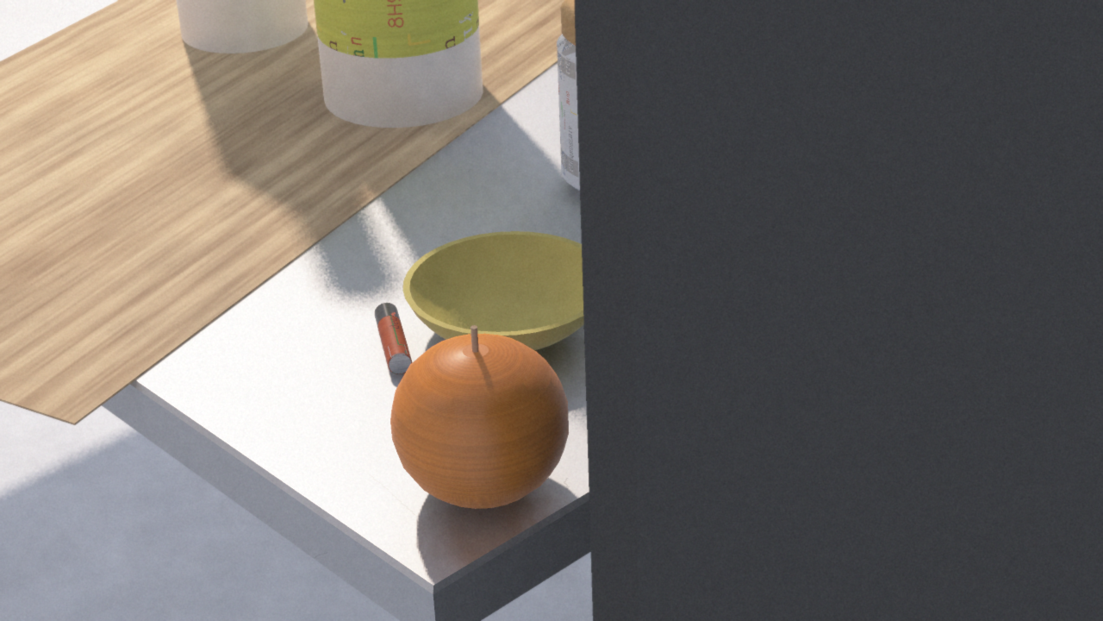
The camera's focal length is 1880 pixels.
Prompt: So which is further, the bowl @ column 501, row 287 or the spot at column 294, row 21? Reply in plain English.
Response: Farther: the spot at column 294, row 21

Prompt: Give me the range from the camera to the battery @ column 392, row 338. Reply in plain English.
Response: Close to 800 millimeters.

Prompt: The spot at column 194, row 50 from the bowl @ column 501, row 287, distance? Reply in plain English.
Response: Straight line: 350 millimeters.

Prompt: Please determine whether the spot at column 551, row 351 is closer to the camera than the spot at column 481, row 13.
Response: yes

